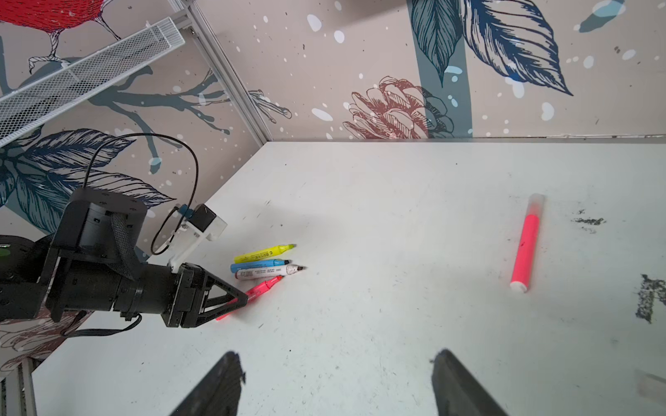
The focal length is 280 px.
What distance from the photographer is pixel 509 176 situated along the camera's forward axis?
0.407m

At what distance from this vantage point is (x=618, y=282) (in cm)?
26.8

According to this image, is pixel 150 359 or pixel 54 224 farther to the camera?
pixel 54 224

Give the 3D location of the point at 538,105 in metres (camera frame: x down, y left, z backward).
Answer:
(-0.154, -0.328, -0.437)

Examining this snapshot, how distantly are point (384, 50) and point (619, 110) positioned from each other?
1.216ft

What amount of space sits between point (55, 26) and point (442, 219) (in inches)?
31.84

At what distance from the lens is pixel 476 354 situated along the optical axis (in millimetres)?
276

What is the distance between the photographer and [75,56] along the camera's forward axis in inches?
23.10

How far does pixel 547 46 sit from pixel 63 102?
33.10 inches

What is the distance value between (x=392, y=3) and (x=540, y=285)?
0.453 m

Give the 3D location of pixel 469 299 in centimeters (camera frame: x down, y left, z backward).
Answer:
(9.7, -15.5, -31.4)

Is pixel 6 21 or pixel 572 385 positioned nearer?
pixel 572 385

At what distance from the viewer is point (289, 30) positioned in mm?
611

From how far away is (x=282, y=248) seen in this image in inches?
19.24

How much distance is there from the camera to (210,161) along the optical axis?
82.2 cm

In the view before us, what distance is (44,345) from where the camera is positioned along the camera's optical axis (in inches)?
24.05

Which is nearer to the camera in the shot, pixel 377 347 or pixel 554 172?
pixel 377 347

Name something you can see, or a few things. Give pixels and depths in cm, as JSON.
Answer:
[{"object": "capped pink pen", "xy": [526, 244], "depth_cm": 31.5}]
